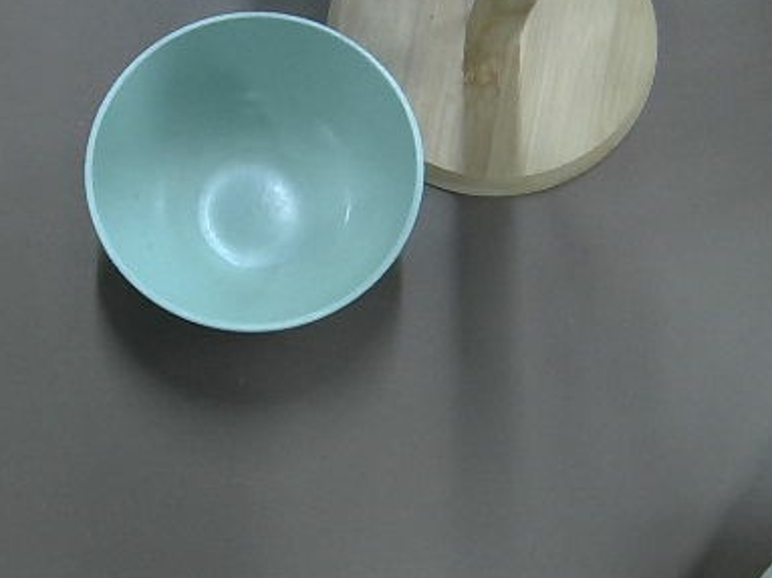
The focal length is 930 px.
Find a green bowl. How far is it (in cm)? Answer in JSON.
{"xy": [254, 154], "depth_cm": 42.0}
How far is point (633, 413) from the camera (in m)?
0.40
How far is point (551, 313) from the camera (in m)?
0.41
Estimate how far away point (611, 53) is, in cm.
42.3
